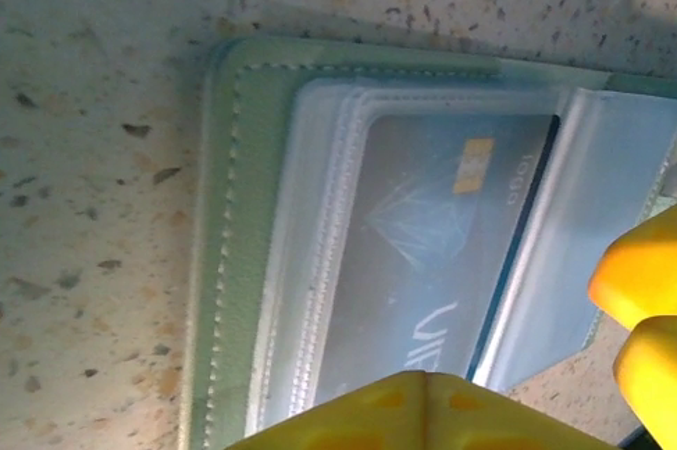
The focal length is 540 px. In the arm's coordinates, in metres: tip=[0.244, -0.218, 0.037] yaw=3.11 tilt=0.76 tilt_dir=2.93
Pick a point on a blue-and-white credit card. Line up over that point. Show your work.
Blue-and-white credit card: at (433, 234)
Going straight down, the gripper lands at: (359, 342)
Gap right in the image ≈ 0.018 m
Gap up in the image ≈ 0.018 m
Image right, in the arm's axes = (cos(yaw), sin(yaw)) = (cos(3.11), sin(3.11)) = (-1.000, 0.032)
Image up, in the arm's axes = (-sin(yaw), cos(yaw)) = (-0.032, -1.000)
Move = gap right × image right + gap up × image up = 0.018 × (-1.000, 0.032) + 0.018 × (-0.032, -1.000) = (-0.019, -0.017) m
New position = tip + move = (0.244, -0.218) + (-0.019, -0.017) = (0.225, -0.235) m
Distance to move = √((-0.019)² + (-0.017)²) = 0.025 m
Lined up to begin with (within 0.02 m)? 0.025 ≥ 0.02, so no
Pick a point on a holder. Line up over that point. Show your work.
Holder: at (238, 220)
Going straight down, the gripper lands at: (359, 342)
Gap right in the image ≈ -0.016 m
Gap up in the image ≈ 0.035 m
Image right, in the arm's axes = (cos(yaw), sin(yaw)) = (cos(3.11), sin(3.11)) = (-1.000, 0.032)
Image up, in the arm's axes = (-sin(yaw), cos(yaw)) = (-0.032, -1.000)
Move = gap right × image right + gap up × image up = -0.016 × (-1.000, 0.032) + 0.035 × (-0.032, -1.000) = (0.015, -0.036) m
New position = tip + move = (0.244, -0.218) + (0.015, -0.036) = (0.259, -0.254) m
Distance to move = √(0.015² + (-0.036)²) = 0.039 m
Lined up to begin with (within 0.02 m)? 0.039 ≥ 0.02, so no
